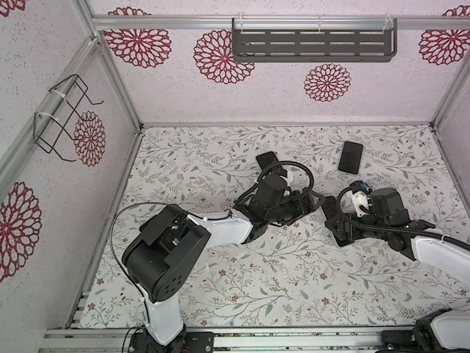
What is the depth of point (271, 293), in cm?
84.5
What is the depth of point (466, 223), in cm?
97.7
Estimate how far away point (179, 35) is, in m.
0.987
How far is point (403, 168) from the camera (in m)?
1.112
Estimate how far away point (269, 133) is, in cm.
120.8
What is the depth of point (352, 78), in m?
1.133
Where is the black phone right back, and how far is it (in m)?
(350, 160), 1.142 m
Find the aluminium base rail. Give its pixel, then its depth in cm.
(59, 348), 77.3 cm
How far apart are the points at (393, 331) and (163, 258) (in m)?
0.614
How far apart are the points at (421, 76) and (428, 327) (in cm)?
81.7
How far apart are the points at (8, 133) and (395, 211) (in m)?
0.851
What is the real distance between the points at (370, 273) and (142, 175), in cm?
79.2
